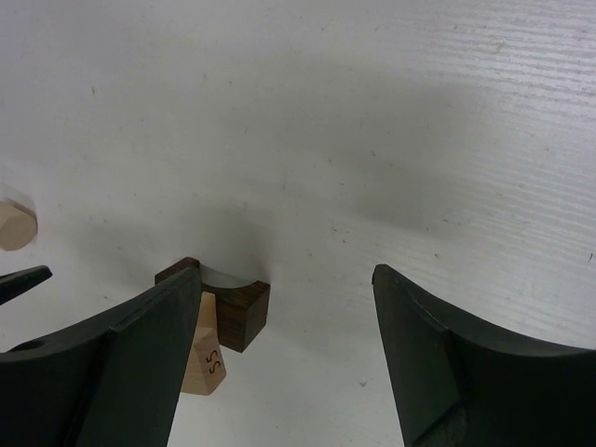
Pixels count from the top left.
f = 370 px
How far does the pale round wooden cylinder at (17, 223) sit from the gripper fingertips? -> 23.2 cm
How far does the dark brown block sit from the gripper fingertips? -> 5.3 cm
